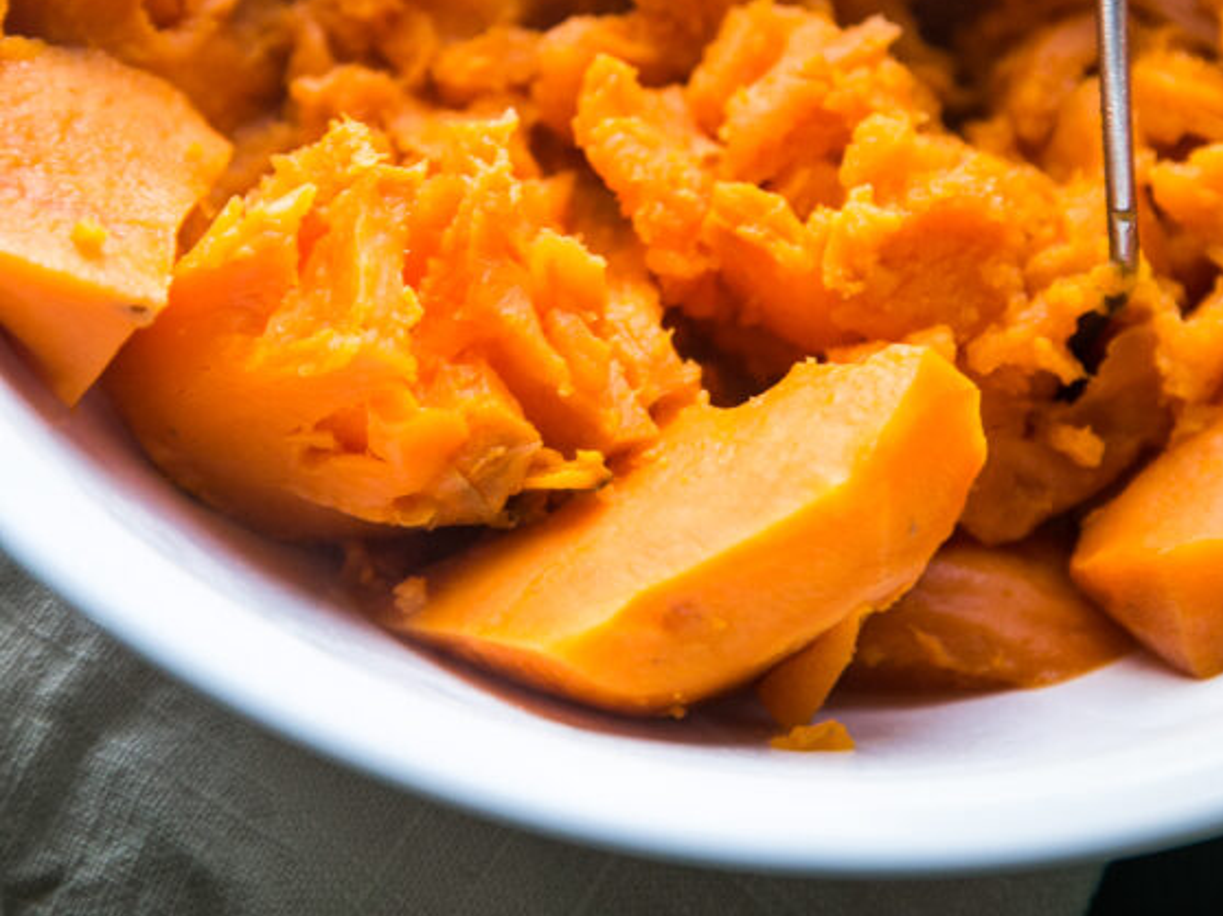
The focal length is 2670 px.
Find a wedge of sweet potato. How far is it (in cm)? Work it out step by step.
Location: (722, 540)
Endpoints: (454, 654), (976, 421)
Span in the image = √((976 - 454)² + (654 - 421)²) = 572 px
Physical span ≈ 6.7 cm
Distance from the camera = focal length · physical span / span in the image = 2670 · 6.7 / 572 = 31.3 cm
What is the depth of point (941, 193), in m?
0.344
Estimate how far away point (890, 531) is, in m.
0.310
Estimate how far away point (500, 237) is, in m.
0.335
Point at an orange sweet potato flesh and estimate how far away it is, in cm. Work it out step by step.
Location: (395, 345)
Endpoints: (115, 371), (658, 314)
Span in the image = √((658 - 115)² + (371 - 314)²) = 546 px
Physical span ≈ 6.7 cm
Distance from the camera = focal length · physical span / span in the image = 2670 · 6.7 / 546 = 32.8 cm
